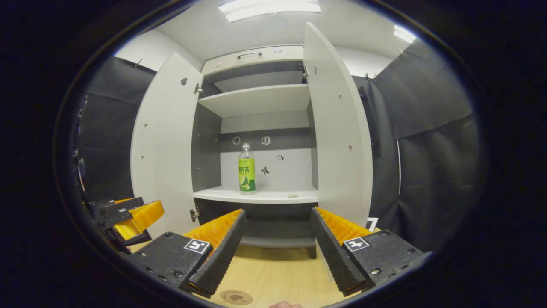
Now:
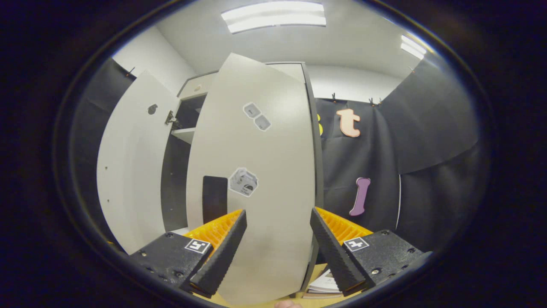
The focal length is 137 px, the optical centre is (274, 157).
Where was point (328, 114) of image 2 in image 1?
hidden
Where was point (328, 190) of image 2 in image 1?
hidden
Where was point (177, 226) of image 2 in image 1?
[204, 188]
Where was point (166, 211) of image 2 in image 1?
[194, 170]
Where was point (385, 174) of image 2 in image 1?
[383, 139]
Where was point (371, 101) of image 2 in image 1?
[366, 75]
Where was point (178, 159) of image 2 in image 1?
[204, 124]
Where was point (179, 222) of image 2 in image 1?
[203, 182]
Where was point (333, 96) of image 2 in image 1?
hidden
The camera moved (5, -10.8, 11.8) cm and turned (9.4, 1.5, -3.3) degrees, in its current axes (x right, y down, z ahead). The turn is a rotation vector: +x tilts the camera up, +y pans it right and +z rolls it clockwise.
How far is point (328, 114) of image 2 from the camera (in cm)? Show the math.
Match in image 1: hidden, so can't triangulate
Depth ~ 90.5 cm
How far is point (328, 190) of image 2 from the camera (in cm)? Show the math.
Match in image 1: hidden, so can't triangulate
Depth ~ 73.7 cm
